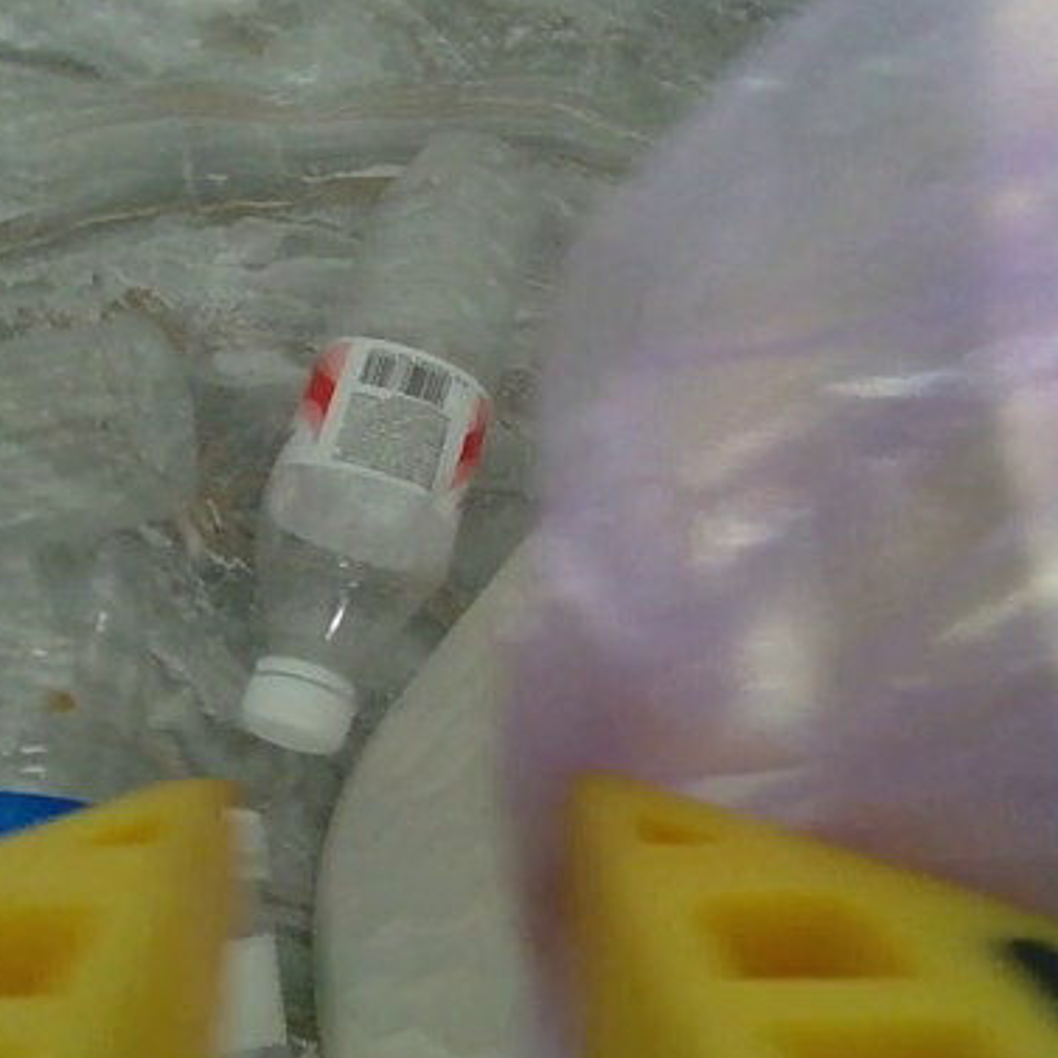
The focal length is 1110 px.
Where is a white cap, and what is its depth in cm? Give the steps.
Location: (296, 702)
Edges: (249, 689), (350, 723)
Apparent span = √((350 - 249)² + (723 - 689)²) = 107 px
Physical span ≈ 3.4 cm
Distance = focal length × physical span / apparent span = 1110 × 3.4 / 107 = 35.3 cm
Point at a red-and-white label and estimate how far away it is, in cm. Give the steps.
Location: (391, 413)
Edges: (305, 394), (482, 437)
Apparent span = √((482 - 305)² + (437 - 394)²) = 182 px
Physical span ≈ 5.8 cm
Distance = focal length × physical span / apparent span = 1110 × 5.8 / 182 = 35.4 cm
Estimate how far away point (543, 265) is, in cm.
46.8
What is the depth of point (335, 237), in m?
0.45
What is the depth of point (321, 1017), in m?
0.32
